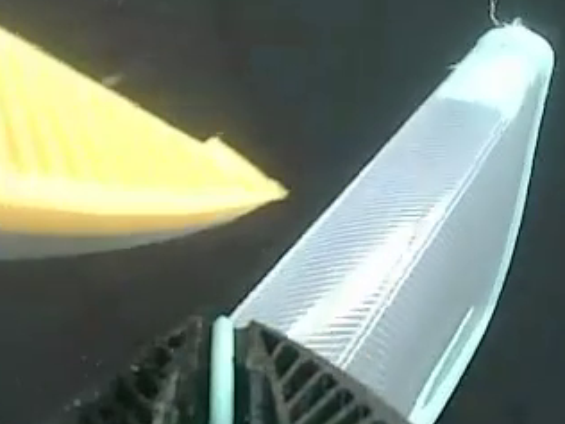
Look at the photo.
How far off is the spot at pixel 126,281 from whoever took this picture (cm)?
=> About 28.9 cm.
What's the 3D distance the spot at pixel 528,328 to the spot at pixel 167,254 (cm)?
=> About 15.2 cm.
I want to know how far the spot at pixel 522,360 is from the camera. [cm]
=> About 32.6 cm.
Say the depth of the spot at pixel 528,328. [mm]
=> About 331 mm.
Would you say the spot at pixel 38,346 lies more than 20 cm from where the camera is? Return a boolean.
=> True
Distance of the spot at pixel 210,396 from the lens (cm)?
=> About 12.8 cm.
